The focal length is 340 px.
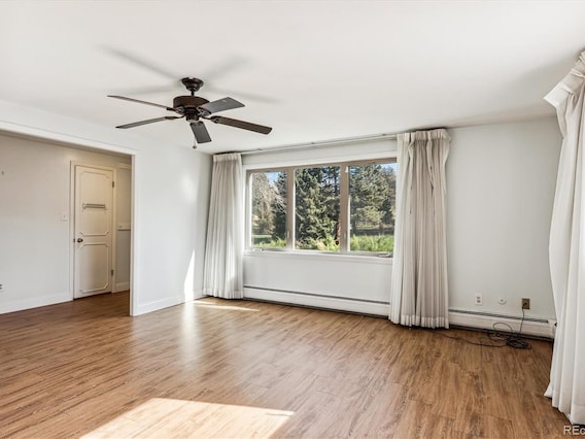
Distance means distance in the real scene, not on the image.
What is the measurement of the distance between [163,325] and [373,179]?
3.24m

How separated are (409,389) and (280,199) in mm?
3414

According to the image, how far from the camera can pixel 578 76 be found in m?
2.20

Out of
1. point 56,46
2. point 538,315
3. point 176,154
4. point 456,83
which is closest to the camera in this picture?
point 56,46

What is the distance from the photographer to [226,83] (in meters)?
2.82

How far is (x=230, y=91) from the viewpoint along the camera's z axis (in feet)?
9.78

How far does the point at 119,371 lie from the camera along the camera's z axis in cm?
284

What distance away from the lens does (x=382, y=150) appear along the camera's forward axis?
4.48m

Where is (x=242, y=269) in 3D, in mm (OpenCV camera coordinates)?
(-786, 789, 5435)

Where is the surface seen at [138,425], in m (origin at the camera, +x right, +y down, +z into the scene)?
(-0.93, 1.25, 2.11)

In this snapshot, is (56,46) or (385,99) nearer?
(56,46)

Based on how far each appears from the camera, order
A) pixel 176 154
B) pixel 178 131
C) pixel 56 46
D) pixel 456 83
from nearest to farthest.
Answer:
pixel 56 46
pixel 456 83
pixel 178 131
pixel 176 154

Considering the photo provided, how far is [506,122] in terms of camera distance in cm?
377

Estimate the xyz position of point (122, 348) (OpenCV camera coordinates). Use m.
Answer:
(-1.65, 1.25, 3.35)

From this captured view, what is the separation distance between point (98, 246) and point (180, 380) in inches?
157

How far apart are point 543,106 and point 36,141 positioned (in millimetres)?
6346

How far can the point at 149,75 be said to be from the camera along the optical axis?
2.66 meters

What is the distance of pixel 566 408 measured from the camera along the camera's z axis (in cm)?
214

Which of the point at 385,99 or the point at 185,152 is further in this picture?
the point at 185,152

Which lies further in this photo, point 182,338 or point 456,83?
point 182,338

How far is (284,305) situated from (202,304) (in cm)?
123

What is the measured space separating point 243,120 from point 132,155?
174 cm

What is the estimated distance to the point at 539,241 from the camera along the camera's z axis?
144 inches
